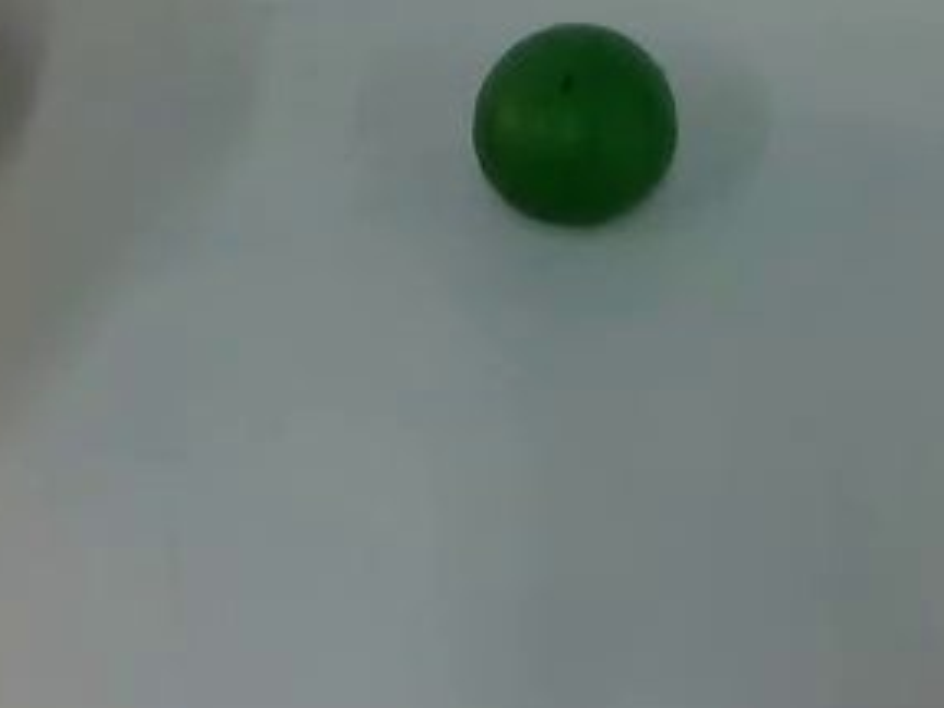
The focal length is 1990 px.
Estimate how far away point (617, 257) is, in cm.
44.5
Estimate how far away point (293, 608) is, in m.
0.413
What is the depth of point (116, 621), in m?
0.414
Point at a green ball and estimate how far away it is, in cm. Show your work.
Location: (578, 122)
Endpoints: (473, 126), (676, 126)
Size in pixels = 676 - 473 = 203 px
True size ≈ 4.4 cm
Distance from the camera = focal length × true size / size in pixels = 1990 × 4.4 / 203 = 43.1 cm
